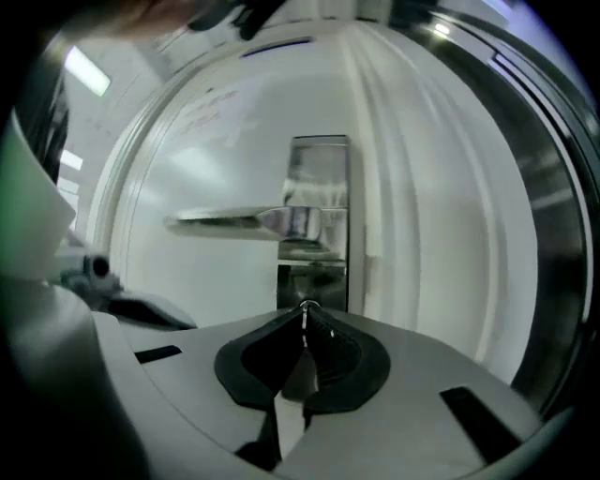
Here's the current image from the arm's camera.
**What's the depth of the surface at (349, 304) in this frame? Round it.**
12 centimetres.

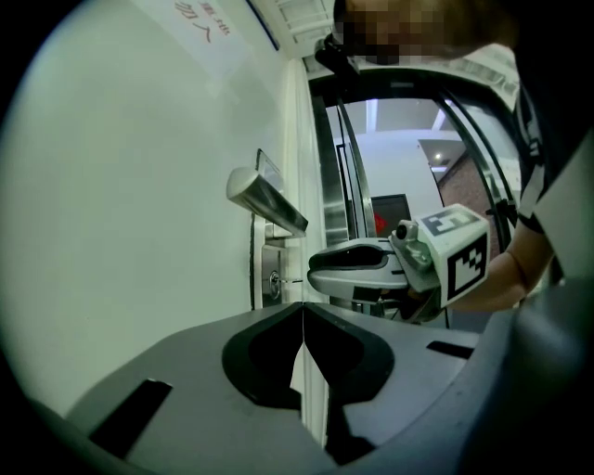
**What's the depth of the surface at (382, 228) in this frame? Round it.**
202 centimetres.

